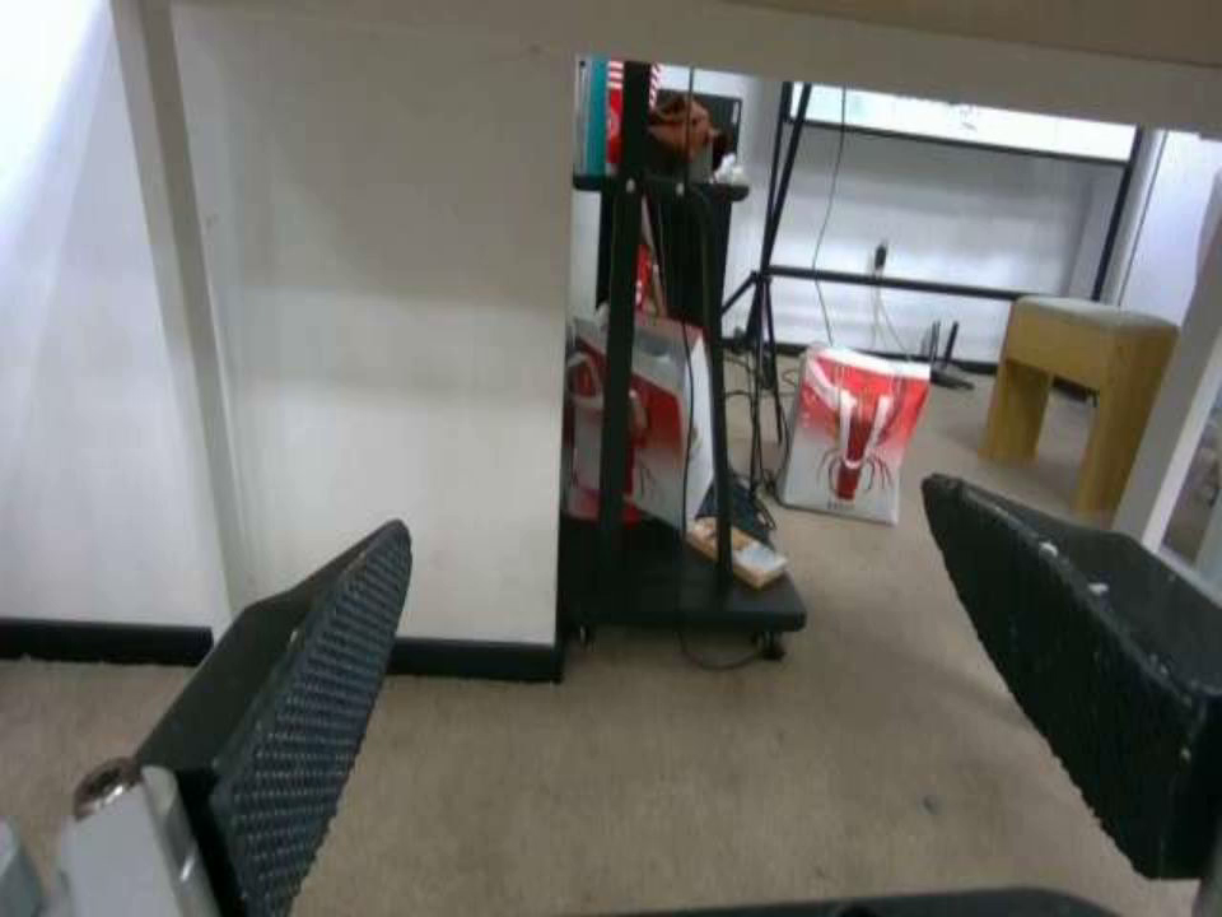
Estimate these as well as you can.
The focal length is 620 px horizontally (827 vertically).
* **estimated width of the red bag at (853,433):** 27cm
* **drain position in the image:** Drain not visible
